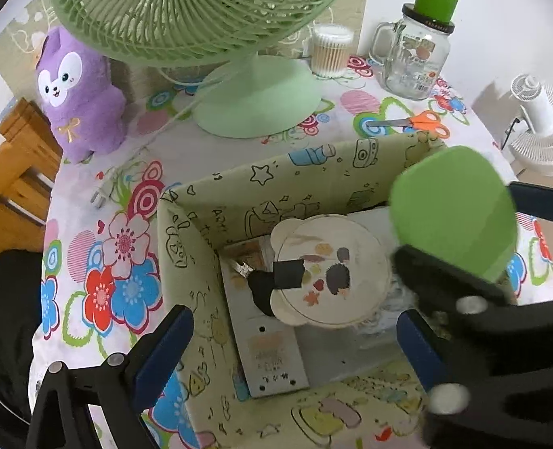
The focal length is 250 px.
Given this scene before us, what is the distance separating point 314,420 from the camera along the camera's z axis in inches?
3.80

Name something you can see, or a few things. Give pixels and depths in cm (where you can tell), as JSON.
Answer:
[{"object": "fabric storage box", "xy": [194, 238], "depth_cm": 15.5}, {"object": "purple plush toy", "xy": [81, 97]}, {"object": "round disc", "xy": [331, 270], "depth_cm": 14.1}]

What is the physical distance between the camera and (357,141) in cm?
13.9

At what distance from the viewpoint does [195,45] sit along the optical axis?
136mm

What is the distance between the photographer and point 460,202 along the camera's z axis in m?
0.093

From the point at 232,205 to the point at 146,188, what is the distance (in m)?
0.162

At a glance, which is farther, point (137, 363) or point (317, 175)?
point (317, 175)

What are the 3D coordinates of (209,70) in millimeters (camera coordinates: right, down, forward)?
(-111, -245, 330)

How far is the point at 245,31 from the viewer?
0.436 feet

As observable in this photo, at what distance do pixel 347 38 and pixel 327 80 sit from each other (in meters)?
0.074

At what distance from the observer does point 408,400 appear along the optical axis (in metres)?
0.086

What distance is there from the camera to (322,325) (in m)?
0.129

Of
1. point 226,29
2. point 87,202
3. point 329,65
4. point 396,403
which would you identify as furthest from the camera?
point 329,65

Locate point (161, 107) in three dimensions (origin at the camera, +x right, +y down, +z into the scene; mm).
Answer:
(-174, -177, 315)

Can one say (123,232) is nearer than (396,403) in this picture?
No

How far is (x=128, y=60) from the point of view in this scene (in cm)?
14.6

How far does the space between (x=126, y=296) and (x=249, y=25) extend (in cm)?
25.6

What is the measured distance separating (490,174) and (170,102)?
1.268 feet
